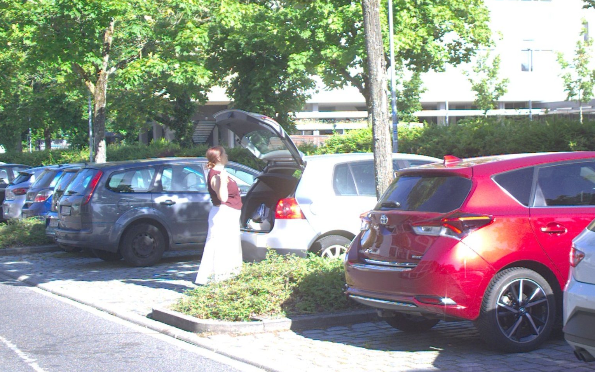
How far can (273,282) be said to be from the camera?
12490mm

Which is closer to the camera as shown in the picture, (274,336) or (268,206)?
(274,336)

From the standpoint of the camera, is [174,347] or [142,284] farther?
[142,284]

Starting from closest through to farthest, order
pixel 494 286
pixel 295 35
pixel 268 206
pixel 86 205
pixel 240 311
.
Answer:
pixel 494 286, pixel 240 311, pixel 268 206, pixel 86 205, pixel 295 35

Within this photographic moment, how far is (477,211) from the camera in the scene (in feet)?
32.4

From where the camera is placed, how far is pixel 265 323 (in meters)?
11.9

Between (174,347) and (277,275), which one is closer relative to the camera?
(174,347)

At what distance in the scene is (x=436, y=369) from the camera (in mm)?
9650

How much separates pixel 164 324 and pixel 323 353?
2728 millimetres

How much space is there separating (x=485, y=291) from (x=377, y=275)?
1.07m

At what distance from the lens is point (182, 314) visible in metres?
12.9

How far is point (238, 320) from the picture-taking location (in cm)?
1207

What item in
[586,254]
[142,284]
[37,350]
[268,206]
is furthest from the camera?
[142,284]

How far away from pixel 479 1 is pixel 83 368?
979 inches

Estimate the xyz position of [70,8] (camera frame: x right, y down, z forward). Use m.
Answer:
(-3.85, -2.99, 22.57)

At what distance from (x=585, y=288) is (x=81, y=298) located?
8647mm

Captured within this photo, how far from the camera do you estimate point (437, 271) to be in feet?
31.8

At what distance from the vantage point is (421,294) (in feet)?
32.5

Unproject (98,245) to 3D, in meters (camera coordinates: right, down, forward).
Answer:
(-2.77, 0.82, 18.47)

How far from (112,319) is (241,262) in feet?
5.20

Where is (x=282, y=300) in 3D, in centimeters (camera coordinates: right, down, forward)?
(-14, 105, 1226)

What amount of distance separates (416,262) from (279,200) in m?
5.47

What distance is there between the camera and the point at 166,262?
18.7 meters
